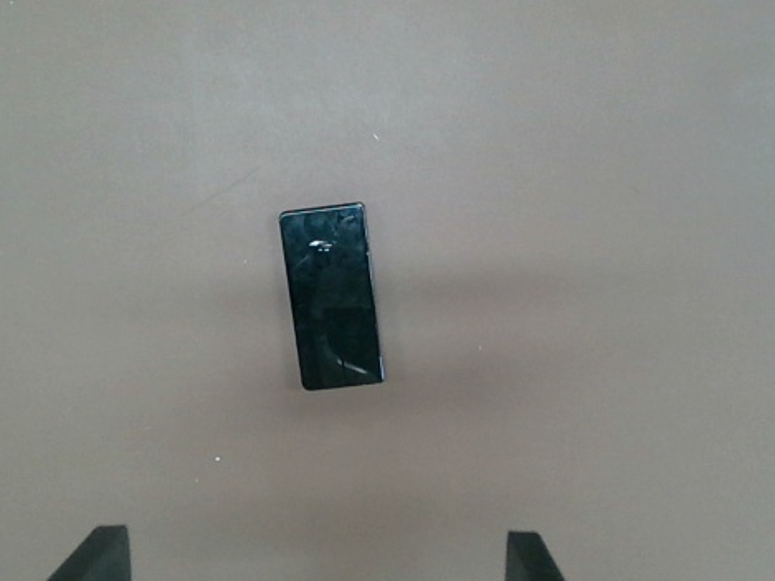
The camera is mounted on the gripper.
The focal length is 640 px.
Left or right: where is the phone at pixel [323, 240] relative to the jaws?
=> Left.
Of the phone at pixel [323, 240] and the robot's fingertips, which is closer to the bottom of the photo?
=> The robot's fingertips.
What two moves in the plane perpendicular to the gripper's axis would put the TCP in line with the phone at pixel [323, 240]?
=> 22 mm to the left; 77 mm up.
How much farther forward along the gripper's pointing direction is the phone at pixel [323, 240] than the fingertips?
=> 390 mm.
